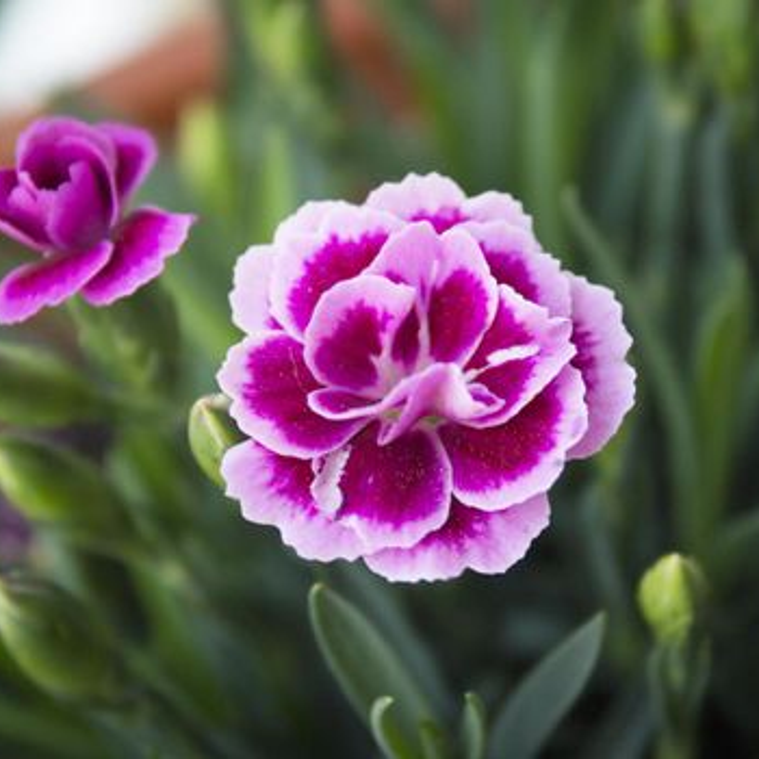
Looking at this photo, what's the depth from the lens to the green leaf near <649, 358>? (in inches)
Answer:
11.7in
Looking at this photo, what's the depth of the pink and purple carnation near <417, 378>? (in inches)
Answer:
8.7in
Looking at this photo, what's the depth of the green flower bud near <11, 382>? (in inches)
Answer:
10.6in
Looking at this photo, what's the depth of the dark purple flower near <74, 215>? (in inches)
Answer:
9.5in
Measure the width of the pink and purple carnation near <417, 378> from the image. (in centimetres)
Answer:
4.3cm
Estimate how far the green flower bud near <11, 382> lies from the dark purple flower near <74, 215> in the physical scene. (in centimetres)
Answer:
3.7cm
